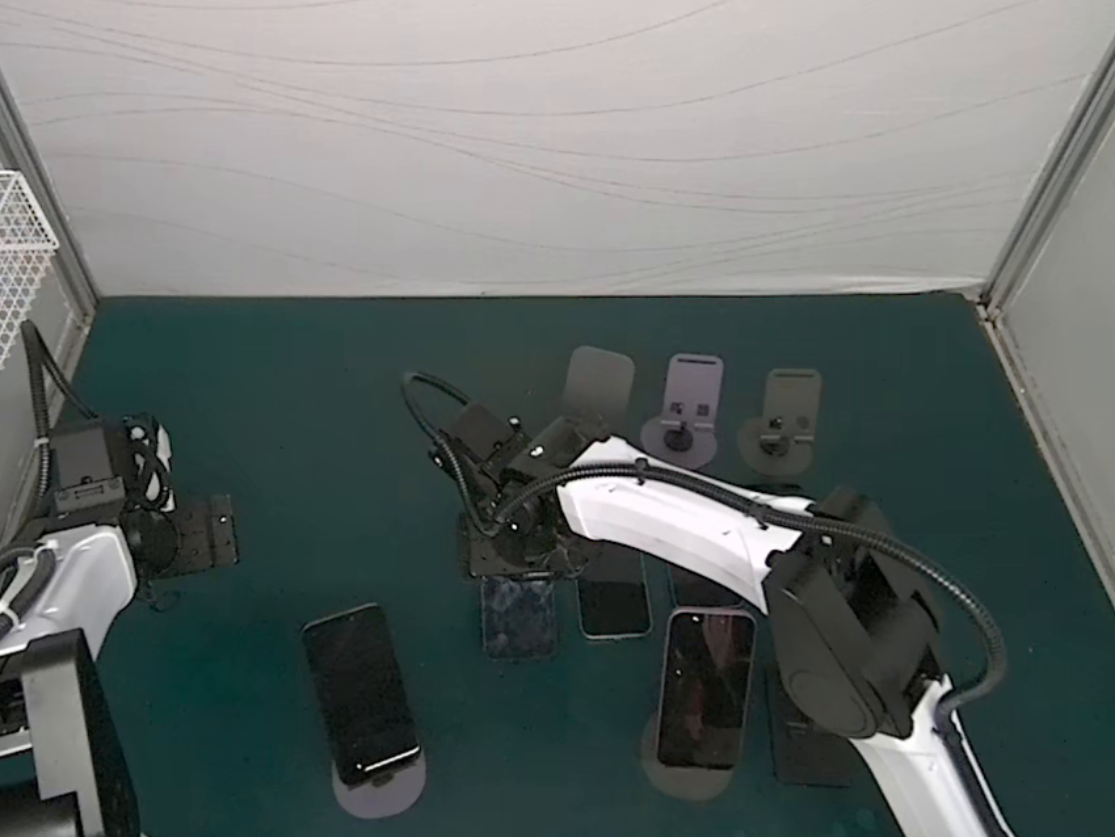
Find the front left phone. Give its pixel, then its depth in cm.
(370, 718), 78.8 cm
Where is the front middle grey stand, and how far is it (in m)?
(678, 781), 0.855 m
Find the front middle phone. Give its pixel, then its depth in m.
(705, 724), 0.796 m
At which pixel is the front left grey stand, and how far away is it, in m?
(402, 789), 0.849 m
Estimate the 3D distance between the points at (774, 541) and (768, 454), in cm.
52.3
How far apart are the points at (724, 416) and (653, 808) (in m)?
0.41
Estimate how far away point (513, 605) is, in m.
0.93
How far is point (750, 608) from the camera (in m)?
0.59
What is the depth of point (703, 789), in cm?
85.1
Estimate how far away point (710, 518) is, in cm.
61.5
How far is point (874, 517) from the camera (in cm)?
58.2
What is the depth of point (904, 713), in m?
0.58
